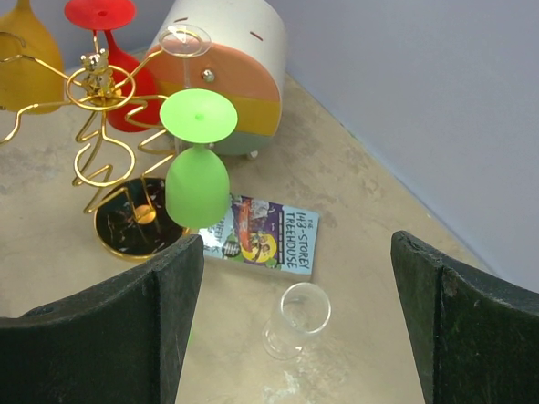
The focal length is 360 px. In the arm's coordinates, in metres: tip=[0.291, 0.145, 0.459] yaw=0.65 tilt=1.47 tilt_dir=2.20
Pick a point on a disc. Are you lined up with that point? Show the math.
Disc: at (197, 116)
Going straight down, the gripper lands at: (239, 373)
Error right in the image ≈ -0.074 m
Error up in the image ≈ 0.198 m
Image right, in the arm's axes = (cos(yaw), sin(yaw)) = (cos(0.65), sin(0.65)) = (0.796, 0.605)
Image up, in the arm's axes = (-sin(yaw), cos(yaw)) = (-0.605, 0.796)
Move = error right × image right + error up × image up = -0.074 × (0.796, 0.605) + 0.198 × (-0.605, 0.796) = (-0.179, 0.113) m
New position = tip + move = (0.291, 0.145) + (-0.179, 0.113) = (0.112, 0.258) m
Distance to move = √((-0.179)² + 0.113²) = 0.212 m
Lined up (within 0.02 m)? 0.212 ≥ 0.02, so no
